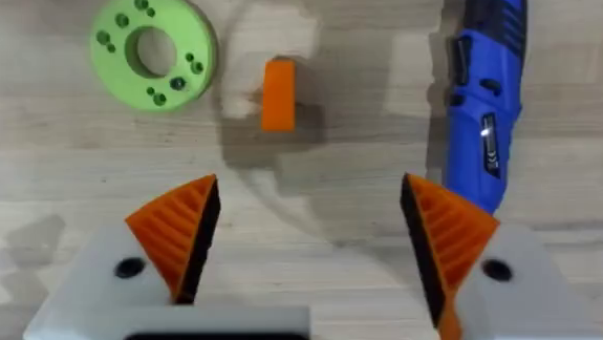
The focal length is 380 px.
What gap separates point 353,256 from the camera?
0.358m

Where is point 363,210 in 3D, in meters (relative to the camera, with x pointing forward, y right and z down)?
(0.344, 0.055, 0.036)

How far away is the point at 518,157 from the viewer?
331 millimetres

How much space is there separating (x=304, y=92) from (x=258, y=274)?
0.572 feet

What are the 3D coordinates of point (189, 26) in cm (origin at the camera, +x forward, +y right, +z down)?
(27.6, -8.1, -10.4)

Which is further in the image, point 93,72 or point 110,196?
point 110,196

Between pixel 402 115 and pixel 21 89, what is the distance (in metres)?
0.308

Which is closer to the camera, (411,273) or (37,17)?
(37,17)

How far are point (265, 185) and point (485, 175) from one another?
17.6 centimetres

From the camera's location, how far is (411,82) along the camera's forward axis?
31.1 cm

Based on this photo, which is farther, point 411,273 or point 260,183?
point 411,273

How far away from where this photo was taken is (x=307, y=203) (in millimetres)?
341

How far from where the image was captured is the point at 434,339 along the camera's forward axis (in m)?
0.390

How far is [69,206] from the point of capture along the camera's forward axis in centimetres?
33.7

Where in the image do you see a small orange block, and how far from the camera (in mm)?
[279, 94], 239 mm

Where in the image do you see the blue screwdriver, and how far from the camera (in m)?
(485, 99), 0.276 m

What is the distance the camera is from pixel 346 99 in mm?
313

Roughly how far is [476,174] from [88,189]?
32.0 centimetres

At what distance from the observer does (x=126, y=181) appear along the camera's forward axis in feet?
1.087
